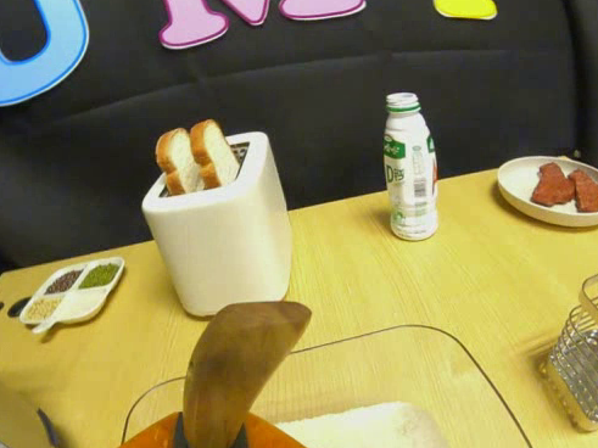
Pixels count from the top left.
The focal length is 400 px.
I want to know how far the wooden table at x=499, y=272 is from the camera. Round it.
approx. 0.42 m
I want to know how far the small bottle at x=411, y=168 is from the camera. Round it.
approx. 0.46 m
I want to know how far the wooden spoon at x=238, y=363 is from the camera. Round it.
approx. 0.11 m
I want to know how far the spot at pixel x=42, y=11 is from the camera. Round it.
approx. 0.46 m
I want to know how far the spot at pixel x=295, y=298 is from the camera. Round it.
approx. 0.45 m
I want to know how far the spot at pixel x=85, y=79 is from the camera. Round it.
approx. 0.55 m
